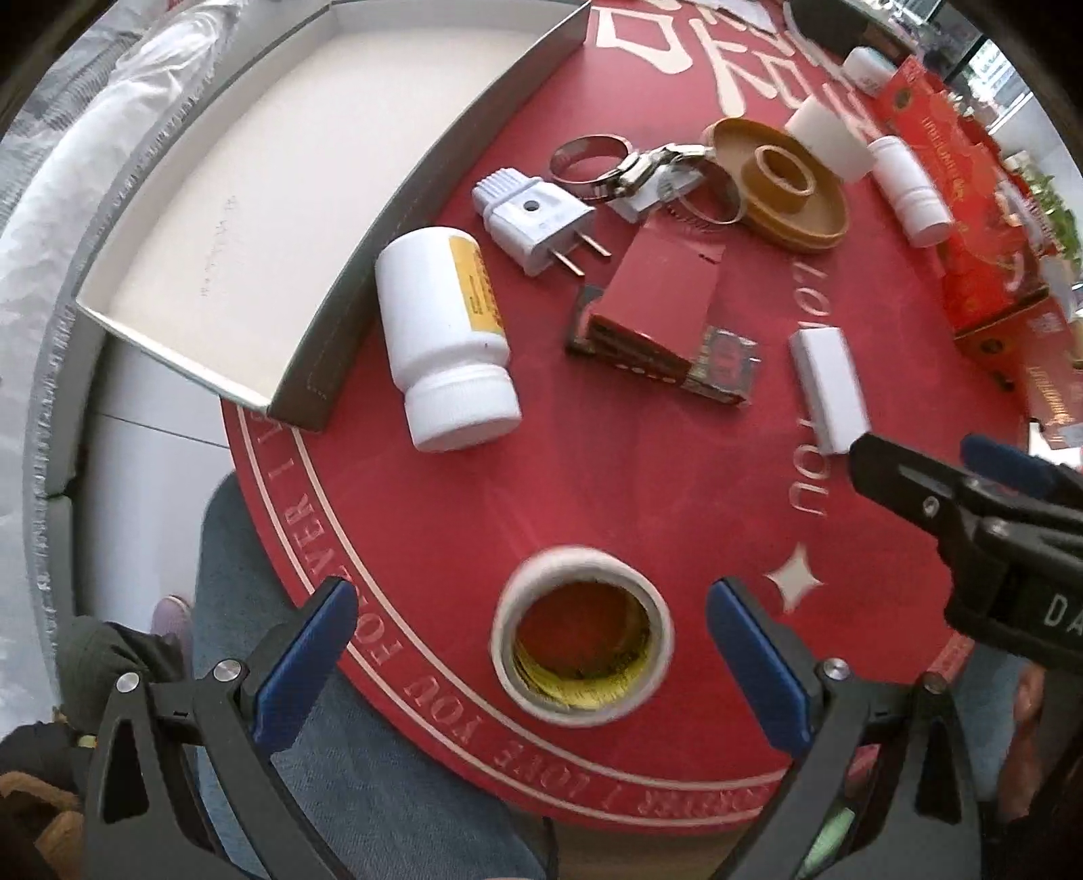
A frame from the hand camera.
Q1. The white block at column 829, row 390 is the target. Which way does the pale tape roll have to move in the image to reach it, right or left?
A1. right

Q2. The tan round dish at column 778, row 184 is the goal: which vertical direction on screen gets the white block at column 829, row 390 there?
A2. up

Q3. If the pale tape roll were slid to the white plug, which way would it move in the image, down or up?
A3. up

Q4. If the robot picked up the white block at column 829, row 390, which horizontal direction would it need to carry it to reach the white plug?
A4. left

Q5. Horizontal direction for moving the white block at column 829, row 390 to the dark red box at column 659, row 290? (left/right)
A5. left

Q6. Can you tell me if the white pill bottle is right or left of the white block at column 829, row 390 in this shot?
A6. left

Q7. camera fixed. does the tan round dish at column 778, row 184 move left or right to get centred horizontally?
A7. left

Q8. What vertical direction in the picture is the white pill bottle from the tan round dish at column 778, row 184, up or down?
A8. down

